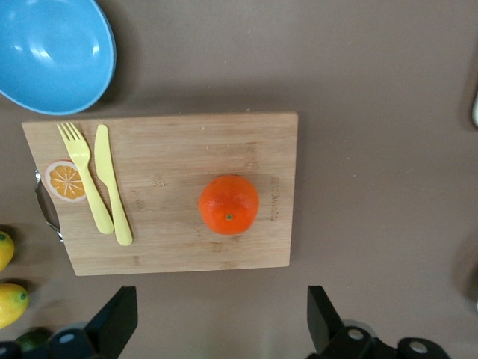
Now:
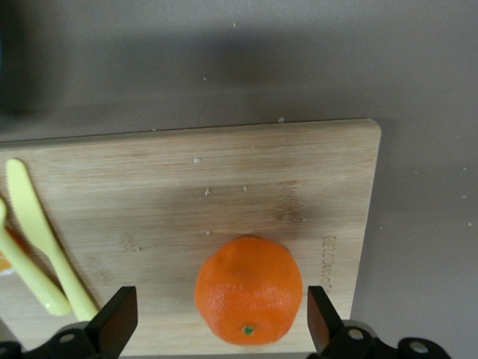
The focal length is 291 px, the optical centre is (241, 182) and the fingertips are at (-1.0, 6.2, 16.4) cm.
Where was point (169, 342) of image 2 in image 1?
[173, 260]
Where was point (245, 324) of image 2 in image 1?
[227, 214]
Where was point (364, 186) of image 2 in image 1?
[291, 146]
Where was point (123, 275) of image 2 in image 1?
[151, 204]
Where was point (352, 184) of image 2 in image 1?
[285, 145]
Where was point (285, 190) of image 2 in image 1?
[250, 147]
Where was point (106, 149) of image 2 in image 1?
[154, 120]
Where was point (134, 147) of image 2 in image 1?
[170, 120]
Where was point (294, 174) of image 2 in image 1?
[254, 138]
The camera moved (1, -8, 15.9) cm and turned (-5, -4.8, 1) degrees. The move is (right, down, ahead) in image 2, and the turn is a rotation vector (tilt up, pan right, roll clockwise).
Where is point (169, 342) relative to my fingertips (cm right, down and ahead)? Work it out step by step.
Same point in image 1: (173, 260)
Lens distortion: small
With the camera's turn undone = (173, 260) rotated by (5, 4.8, -1) degrees = (200, 233)
Shift in y = 233 − 342 = -109 px
Pixels from centre = 233 − 182 = 51 px
Depth = (focal length × move down − pixels from centre × move ahead) ÷ shift = (291 × (-8) − 51 × 15.9) ÷ (-109) = (-2328 − 810.9) ÷ (-109) = -3138.9 ÷ (-109) = 28.8 cm
Right of the camera ≈ -7.2 cm
Down from the camera ≈ 16.0 cm
From the fingertips = (right, down, depth) − fingertips = (-7.2, 16.0, 28.8) − (-1.0, 6.2, 16.4) = (-6.2, 9.8, 12.4) cm
Is that point where the fingertips would close? no
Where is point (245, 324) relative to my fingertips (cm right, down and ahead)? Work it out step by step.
Same point in image 1: (227, 214)
Lens distortion: small
With the camera's turn undone = (227, 214) rotated by (5, 4.8, -1) degrees = (252, 188)
Shift in y = 188 − 324 = -136 px
Pixels from centre = 188 − 182 = 6 px
Depth = (focal length × move down − pixels from centre × move ahead) ÷ shift = (291 × (-8) − 6 × 15.9) ÷ (-136) = (-2328 − 95.4) ÷ (-136) = -2423.4 ÷ (-136) = 17.8 cm
Right of the camera = (x − centre x) × depth ÷ focal length = (245 − 241) × 17.8 ÷ 291 = 0.2 cm
Down from the camera = (y − centre y) × depth ÷ focal length = (324 − 182) × 17.8 ÷ 291 = 8.7 cm
From the fingertips = (right, down, depth) − fingertips = (0.2, 8.7, 17.8) − (-1.0, 6.2, 16.4) = (1.2, 2.5, 1.4) cm
Is that point where the fingertips would close? no
